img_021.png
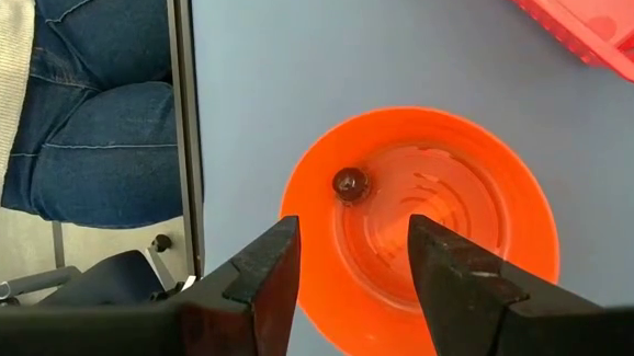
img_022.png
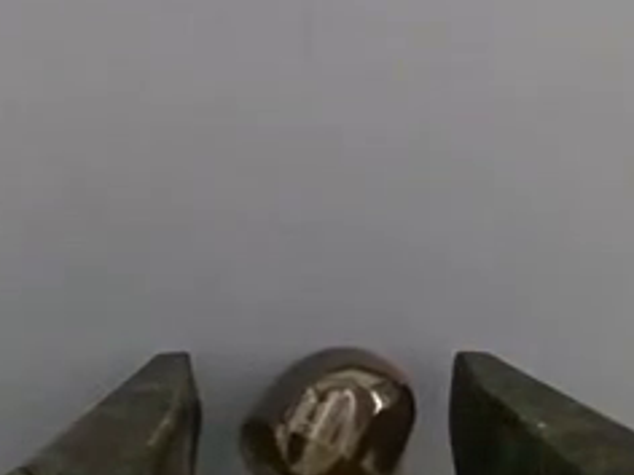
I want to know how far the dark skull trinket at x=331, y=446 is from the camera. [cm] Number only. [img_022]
10.0
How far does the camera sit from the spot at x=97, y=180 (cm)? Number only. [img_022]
10.5
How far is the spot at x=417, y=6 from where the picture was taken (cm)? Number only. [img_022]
11.9
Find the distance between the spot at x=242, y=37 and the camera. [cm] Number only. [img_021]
22.9
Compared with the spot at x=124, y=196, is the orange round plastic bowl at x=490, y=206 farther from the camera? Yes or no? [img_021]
No.
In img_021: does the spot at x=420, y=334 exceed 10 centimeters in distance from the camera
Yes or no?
Yes.
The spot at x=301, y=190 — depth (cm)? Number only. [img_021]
17.7
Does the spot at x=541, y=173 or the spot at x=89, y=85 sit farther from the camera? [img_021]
spot at x=89, y=85
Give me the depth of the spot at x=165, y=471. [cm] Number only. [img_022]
8.4
